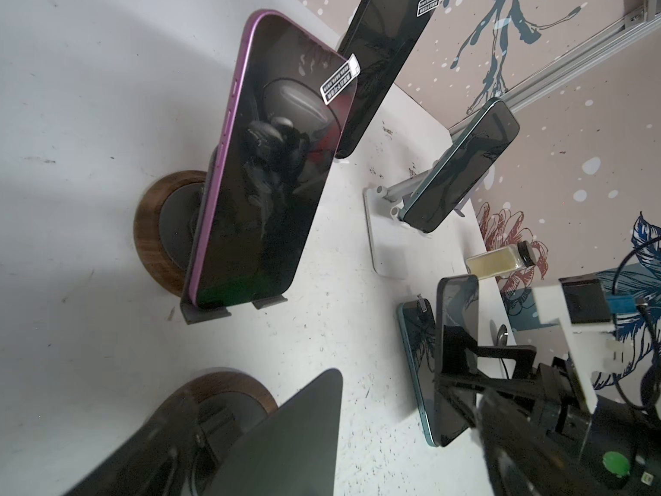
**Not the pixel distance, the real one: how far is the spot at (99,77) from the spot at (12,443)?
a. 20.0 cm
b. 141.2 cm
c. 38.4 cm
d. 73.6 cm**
a.

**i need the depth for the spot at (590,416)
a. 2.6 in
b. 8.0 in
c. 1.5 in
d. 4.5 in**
b.

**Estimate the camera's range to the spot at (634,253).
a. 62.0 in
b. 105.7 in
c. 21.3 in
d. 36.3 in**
c.

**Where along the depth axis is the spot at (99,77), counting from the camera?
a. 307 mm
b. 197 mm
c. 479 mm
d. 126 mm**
b.

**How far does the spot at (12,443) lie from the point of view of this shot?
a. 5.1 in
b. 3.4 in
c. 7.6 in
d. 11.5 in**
a.

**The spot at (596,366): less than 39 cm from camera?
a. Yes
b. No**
a.

